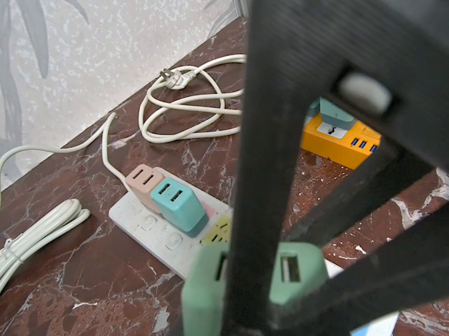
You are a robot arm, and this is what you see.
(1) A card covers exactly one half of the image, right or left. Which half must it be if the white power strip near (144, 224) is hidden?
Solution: left
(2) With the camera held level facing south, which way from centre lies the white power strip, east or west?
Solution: east
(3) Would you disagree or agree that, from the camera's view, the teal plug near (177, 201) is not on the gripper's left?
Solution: disagree
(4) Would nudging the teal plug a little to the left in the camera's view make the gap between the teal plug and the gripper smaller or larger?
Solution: larger
